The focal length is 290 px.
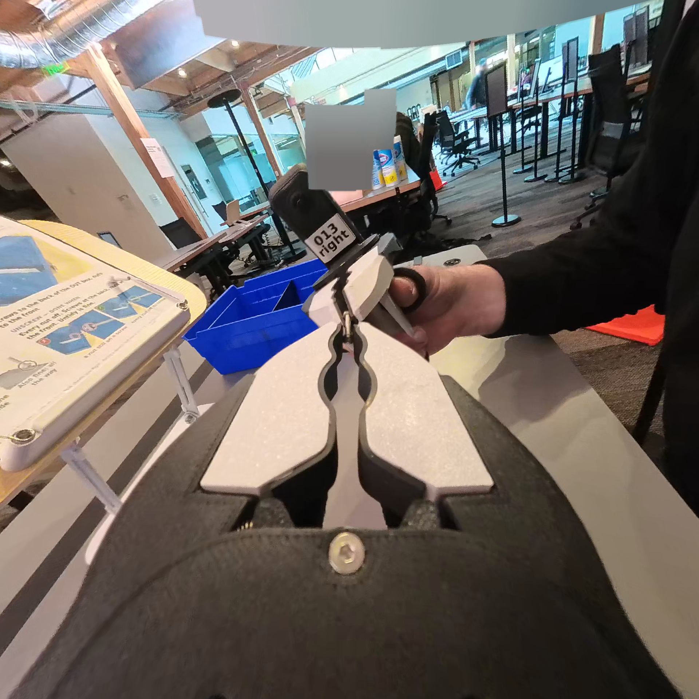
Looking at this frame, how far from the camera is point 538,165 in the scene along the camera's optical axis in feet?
12.591

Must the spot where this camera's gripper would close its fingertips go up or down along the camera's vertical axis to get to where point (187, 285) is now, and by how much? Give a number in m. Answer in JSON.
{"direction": "up", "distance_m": 0.079}

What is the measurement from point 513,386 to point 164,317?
395 mm

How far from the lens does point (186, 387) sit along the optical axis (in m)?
0.405

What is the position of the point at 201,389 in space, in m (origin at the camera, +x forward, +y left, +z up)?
(0.544, 0.274, -0.074)

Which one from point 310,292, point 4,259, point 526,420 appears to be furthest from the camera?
point 310,292

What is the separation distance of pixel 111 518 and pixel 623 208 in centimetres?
66.7

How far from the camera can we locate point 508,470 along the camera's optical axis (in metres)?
0.066

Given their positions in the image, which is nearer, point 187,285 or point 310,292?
point 187,285

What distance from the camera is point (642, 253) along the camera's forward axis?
0.980 ft

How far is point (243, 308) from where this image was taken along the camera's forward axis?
0.680 meters

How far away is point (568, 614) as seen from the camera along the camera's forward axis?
0.140 ft

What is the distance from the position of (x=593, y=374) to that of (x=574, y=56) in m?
3.531

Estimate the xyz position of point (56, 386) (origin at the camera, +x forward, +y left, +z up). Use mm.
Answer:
(251, 251, -32)

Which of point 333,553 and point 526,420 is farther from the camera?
point 526,420

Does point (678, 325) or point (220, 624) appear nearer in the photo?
point (220, 624)

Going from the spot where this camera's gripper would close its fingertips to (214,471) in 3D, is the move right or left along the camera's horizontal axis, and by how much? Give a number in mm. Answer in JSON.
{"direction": "left", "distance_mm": 30}

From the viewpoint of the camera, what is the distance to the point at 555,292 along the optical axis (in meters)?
0.313

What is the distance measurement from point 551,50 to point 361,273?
669.3 cm

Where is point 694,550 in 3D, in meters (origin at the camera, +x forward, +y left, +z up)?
(0.181, -0.213, -0.124)

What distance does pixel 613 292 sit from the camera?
316mm

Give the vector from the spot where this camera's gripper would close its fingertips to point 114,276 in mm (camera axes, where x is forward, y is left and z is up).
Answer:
(211, 283, 77)

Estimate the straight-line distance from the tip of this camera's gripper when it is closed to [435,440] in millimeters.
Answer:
80

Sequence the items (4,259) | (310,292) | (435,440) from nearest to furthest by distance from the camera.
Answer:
(435,440) → (4,259) → (310,292)

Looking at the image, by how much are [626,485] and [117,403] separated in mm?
3023

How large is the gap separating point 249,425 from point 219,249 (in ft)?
10.611

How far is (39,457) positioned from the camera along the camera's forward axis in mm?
216
